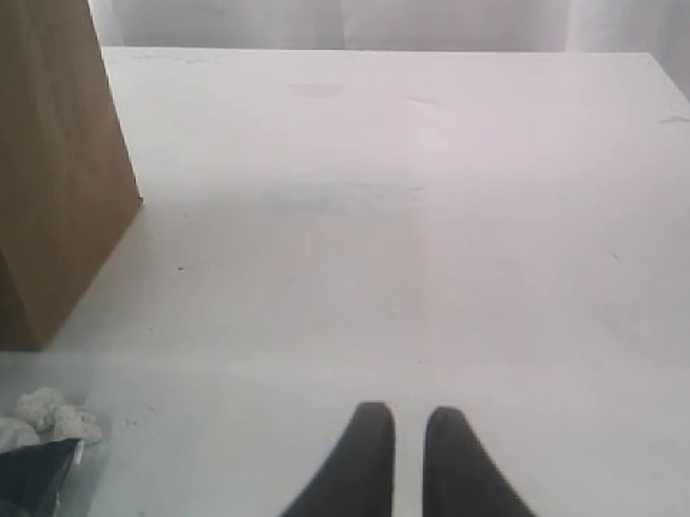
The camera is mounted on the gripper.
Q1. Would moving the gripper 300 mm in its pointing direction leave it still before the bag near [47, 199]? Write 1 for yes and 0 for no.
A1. 0

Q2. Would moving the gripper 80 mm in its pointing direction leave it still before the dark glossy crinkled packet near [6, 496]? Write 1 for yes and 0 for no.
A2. 1

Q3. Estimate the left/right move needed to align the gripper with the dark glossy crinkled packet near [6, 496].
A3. 145 mm to the left

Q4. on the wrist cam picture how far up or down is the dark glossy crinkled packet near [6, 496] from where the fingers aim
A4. 96 mm down

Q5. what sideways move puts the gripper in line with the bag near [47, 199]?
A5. 179 mm to the left

